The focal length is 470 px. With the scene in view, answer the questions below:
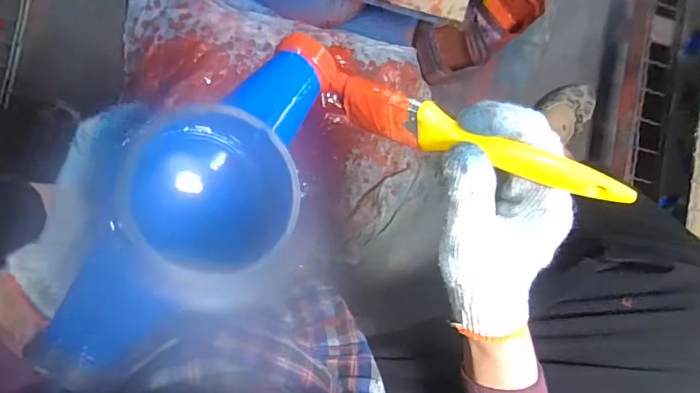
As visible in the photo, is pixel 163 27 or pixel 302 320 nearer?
pixel 302 320

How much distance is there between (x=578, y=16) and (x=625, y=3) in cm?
7.4

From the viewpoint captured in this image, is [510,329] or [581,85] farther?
[581,85]

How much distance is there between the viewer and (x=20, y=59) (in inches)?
26.10

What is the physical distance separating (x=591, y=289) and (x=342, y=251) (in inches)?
14.64

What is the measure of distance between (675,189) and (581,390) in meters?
0.34

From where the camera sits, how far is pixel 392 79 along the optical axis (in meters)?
0.73

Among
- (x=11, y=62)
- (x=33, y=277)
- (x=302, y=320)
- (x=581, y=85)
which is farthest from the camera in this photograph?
(x=581, y=85)

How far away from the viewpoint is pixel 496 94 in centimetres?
76.0

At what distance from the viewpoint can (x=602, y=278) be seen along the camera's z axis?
1.340 ft

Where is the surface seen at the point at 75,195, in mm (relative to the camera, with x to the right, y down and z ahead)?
(-144, -1, 245)

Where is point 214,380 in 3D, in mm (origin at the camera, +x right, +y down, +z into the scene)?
(-96, 131, 331)

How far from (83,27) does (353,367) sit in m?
0.61

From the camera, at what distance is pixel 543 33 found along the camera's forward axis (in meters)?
0.78

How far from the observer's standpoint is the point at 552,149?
0.25m

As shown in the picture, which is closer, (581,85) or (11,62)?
(11,62)

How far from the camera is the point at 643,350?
0.37 meters

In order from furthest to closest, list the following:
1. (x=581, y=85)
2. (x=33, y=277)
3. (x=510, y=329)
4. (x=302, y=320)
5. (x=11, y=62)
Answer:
(x=581, y=85)
(x=11, y=62)
(x=302, y=320)
(x=510, y=329)
(x=33, y=277)

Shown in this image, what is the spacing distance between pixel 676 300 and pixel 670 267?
0.03 meters

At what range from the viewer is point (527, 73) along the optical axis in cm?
77.0

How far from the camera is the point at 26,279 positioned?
0.26m

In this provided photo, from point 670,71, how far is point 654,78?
0.04 meters

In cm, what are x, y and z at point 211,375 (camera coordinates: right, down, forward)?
(-9.8, 12.7, 33.1)
